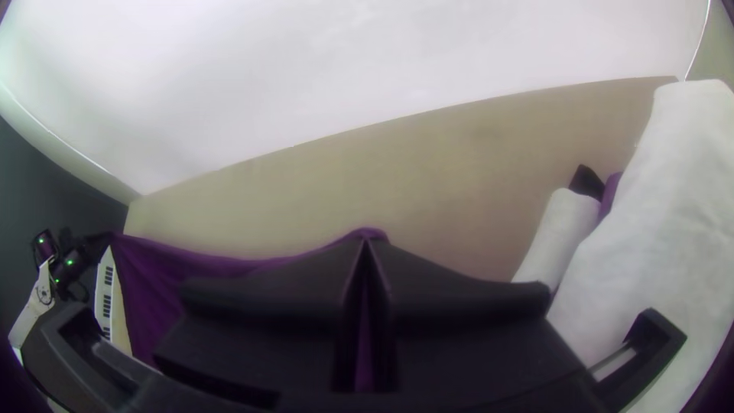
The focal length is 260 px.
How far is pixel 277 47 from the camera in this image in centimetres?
30.1

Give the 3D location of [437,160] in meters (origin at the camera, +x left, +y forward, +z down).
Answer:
(-0.063, 0.232, -0.014)

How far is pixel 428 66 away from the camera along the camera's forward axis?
306 mm

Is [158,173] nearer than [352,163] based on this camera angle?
No

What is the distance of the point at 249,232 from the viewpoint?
287mm

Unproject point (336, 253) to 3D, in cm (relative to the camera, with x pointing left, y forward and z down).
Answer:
(0.9, 7.5, 2.3)

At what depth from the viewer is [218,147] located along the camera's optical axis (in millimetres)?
494

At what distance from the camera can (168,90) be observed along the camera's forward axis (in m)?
0.351

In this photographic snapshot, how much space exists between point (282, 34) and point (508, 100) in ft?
0.897

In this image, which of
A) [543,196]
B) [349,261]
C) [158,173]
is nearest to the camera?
[349,261]

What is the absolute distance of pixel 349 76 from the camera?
0.337 metres

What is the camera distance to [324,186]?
0.887 ft

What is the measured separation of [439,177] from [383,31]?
0.608ft

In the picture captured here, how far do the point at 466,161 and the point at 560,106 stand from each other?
0.117 meters

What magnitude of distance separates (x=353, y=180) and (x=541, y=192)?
0.573 ft

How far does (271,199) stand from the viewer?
0.965 ft

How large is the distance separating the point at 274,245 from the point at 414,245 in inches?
5.93

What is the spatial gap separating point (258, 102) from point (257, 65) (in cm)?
7.5

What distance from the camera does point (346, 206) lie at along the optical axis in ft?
0.819

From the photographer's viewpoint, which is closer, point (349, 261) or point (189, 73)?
point (349, 261)

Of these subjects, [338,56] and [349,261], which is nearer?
[349,261]

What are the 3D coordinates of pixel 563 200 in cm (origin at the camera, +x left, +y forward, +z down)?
(-11.2, 12.0, 1.5)

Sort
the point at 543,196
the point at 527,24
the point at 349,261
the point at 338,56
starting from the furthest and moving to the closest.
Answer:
1. the point at 338,56
2. the point at 527,24
3. the point at 543,196
4. the point at 349,261
